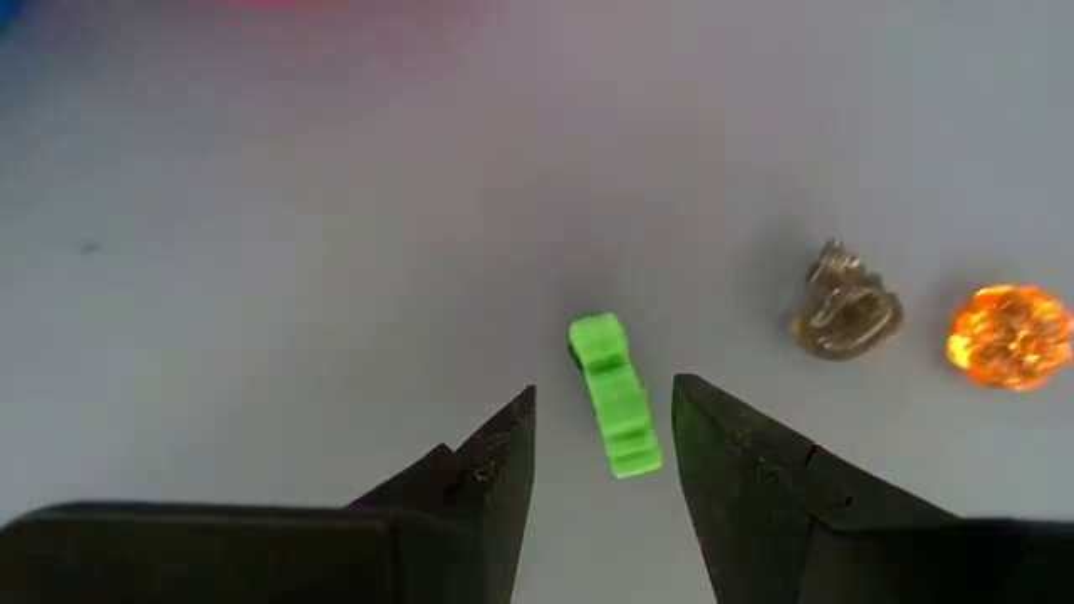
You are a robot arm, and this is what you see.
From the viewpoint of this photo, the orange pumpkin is 12.3 centimeters away.
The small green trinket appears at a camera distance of 11.4 centimeters.
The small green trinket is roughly 1.2 centimeters across.
